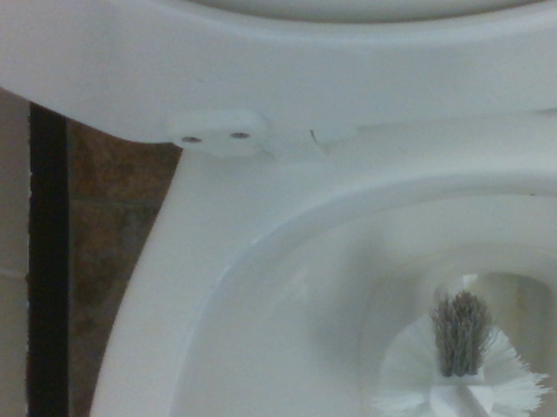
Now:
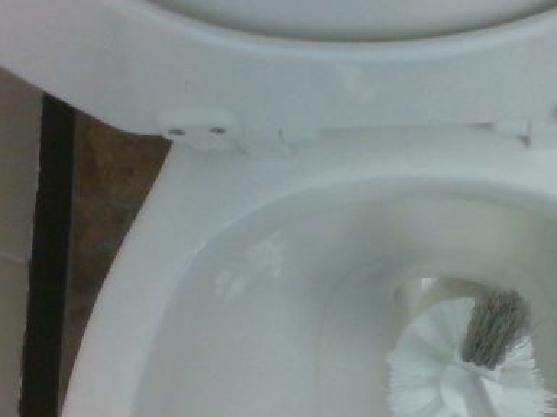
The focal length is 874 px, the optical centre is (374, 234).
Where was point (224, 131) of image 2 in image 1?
[247, 135]
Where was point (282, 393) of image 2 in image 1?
out of view
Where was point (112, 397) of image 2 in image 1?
out of view
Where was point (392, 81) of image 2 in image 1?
[453, 66]
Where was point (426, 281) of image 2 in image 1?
[465, 277]
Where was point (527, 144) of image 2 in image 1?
out of view
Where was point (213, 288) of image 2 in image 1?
[240, 312]
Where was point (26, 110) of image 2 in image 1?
[12, 111]
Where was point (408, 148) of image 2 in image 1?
[461, 140]
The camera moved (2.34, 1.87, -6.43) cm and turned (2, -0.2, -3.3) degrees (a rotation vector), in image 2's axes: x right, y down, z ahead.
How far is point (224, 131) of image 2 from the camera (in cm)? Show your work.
Same point in image 1: (247, 135)
Lens distortion: small
Corrected for the turn = (247, 135) rotated by (-2, 0.2, 3.3) degrees = (256, 159)
Shift in x = 256 − 224 = 32 px
Pixels from centre = 256 − 374 = -118 px
Depth = (focal length × move right − pixels from centre × move ahead) / shift = (874 × 2.34 − (-118) × (-6.43)) / 32 = (2045.16 − 758.74) / 32 = 1286.42 / 32 = 40.2 cm
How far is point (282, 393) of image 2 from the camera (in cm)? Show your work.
Same point in image 1: out of view, so can't triangulate
Depth by eye ≈ 56.8 cm
